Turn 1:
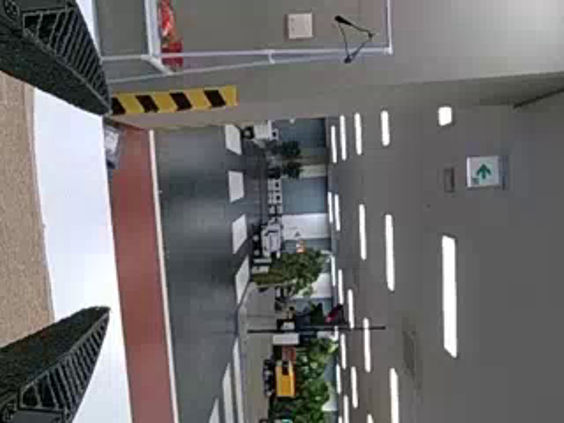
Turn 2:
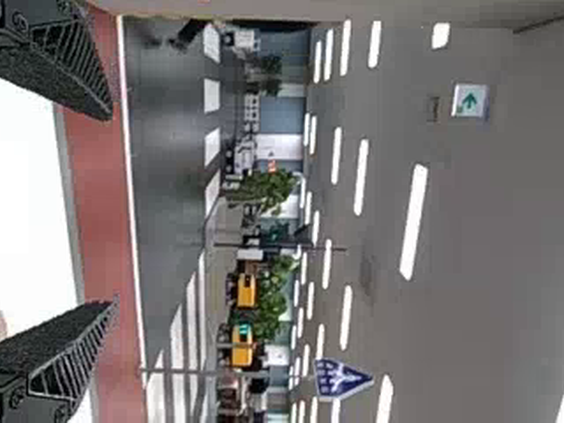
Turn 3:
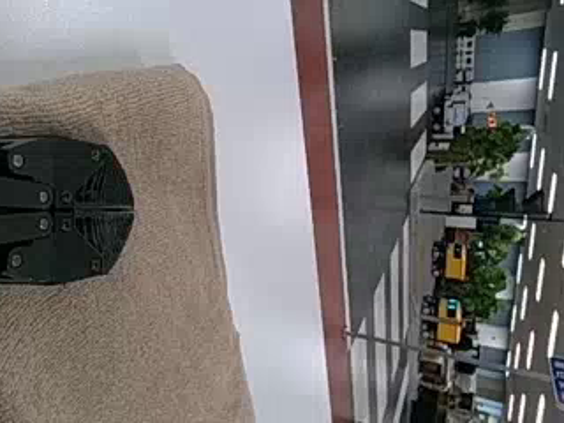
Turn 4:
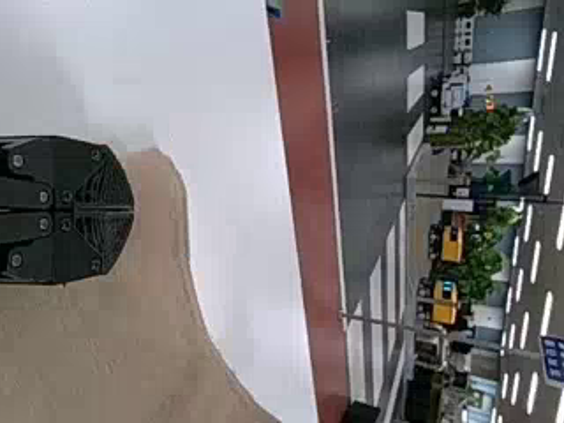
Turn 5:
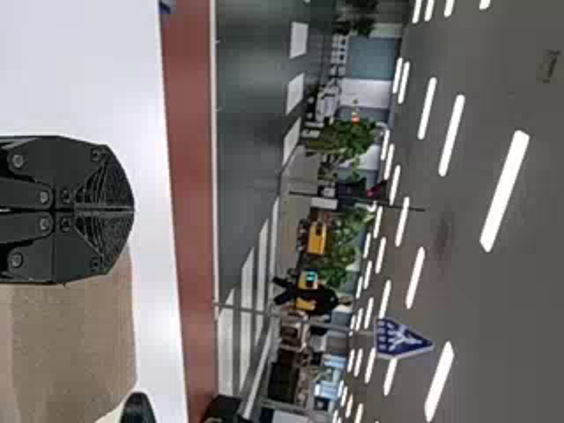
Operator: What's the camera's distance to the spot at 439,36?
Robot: around 8.1 m
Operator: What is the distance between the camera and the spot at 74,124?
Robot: around 0.3 m
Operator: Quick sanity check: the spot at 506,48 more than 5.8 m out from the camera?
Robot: nope
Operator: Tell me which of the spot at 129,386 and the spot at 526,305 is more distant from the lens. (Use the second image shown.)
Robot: the spot at 129,386
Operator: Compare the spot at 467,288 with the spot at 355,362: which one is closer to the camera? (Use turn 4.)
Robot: the spot at 355,362
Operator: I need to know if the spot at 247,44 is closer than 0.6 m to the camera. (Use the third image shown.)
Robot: yep
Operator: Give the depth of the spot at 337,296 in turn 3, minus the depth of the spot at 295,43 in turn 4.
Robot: 1.0 m
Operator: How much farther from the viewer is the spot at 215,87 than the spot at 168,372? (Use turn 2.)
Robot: around 4.3 m
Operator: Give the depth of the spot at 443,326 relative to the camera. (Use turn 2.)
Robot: around 3.6 m
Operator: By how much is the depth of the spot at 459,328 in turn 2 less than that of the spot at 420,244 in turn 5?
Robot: 4.2 m
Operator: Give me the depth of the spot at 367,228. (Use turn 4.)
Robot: around 4.4 m
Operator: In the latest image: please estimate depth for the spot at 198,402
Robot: around 3.7 m
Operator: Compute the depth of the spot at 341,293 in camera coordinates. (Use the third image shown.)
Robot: around 3.5 m
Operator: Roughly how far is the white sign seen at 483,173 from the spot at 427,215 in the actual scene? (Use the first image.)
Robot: around 1.8 m
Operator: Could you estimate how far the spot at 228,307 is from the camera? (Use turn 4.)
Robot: around 0.4 m
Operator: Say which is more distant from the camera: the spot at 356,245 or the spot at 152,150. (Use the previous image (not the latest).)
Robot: the spot at 356,245
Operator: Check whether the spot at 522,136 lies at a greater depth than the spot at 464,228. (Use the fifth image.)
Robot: nope
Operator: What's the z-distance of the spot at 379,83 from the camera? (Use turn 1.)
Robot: around 2.0 m
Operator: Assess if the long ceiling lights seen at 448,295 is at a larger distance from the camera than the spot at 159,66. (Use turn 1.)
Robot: yep
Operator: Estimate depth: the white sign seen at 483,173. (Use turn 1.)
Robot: around 3.0 m
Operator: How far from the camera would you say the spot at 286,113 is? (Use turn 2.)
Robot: around 13.1 m
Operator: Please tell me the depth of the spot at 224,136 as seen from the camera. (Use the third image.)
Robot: around 0.3 m
